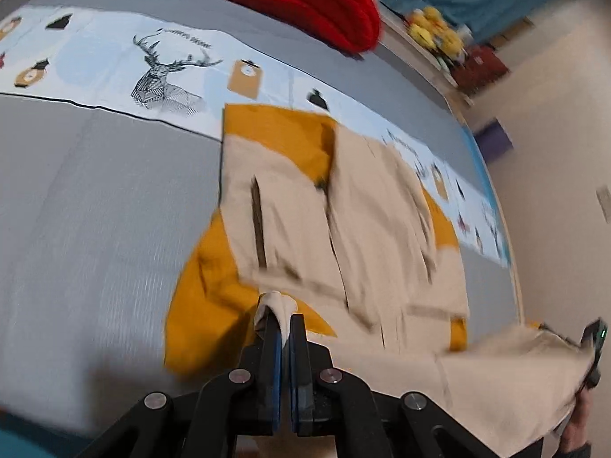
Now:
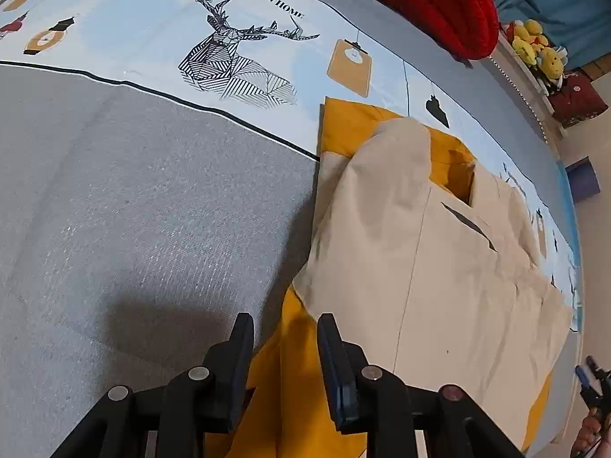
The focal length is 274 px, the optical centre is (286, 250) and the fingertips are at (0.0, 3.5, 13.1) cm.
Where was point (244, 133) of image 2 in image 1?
[177, 133]
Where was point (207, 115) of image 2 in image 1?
[153, 124]
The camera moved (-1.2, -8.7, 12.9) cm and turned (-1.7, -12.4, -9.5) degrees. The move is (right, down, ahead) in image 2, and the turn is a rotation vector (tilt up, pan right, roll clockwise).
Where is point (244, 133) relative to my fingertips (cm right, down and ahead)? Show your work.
Match in image 1: (177, 133)
Lens distortion: too large to triangulate
Estimated depth ≈ 21.1 cm
Right of the camera ≈ -3.4 cm
Down from the camera ≈ -9.8 cm
Offset = (right, down, depth) - fingertips = (-3.4, -9.8, 21.1) - (0.0, 3.5, 13.1) = (-3.4, -13.3, 8.0) cm
Is that point where the fingertips would close? no
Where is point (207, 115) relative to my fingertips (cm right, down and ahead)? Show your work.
Match in image 1: (153, 124)
Lens distortion: too large to triangulate
Estimated depth ≈ 20.2 cm
Right of the camera ≈ -6.5 cm
Down from the camera ≈ -11.3 cm
Offset = (right, down, depth) - fingertips = (-6.5, -11.3, 20.2) - (0.0, 3.5, 13.1) = (-6.5, -14.8, 7.1) cm
Is that point where the fingertips would close? no
